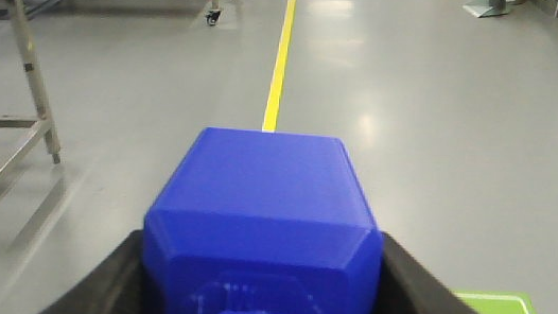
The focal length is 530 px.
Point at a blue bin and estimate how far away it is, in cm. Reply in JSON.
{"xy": [263, 253], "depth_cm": 9.1}
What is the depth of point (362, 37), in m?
3.20
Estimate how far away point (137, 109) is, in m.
2.45
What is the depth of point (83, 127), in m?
2.31
